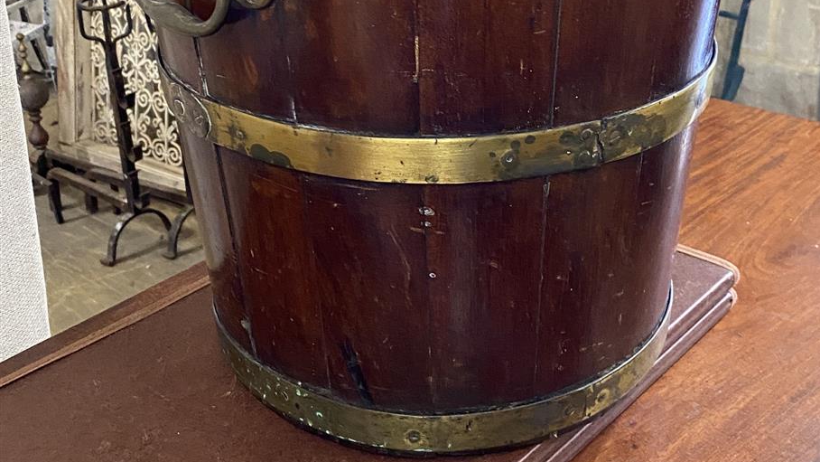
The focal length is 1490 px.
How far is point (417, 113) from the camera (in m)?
0.86
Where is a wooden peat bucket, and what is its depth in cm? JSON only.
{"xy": [434, 27], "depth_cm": 84.2}
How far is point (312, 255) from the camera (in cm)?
90.2
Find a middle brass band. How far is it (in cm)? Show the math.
Position in the image: (436, 148)
Endpoints: (177, 120), (700, 112)
Size in pixels = sqrt((700 - 177)**2 + (120 - 112)**2) = 523 px
Real size ~ 30.7 cm
Depth = focal length * real size / size in pixels = 1490 * 30.7 / 523 = 87.5 cm
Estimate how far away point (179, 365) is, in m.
1.01
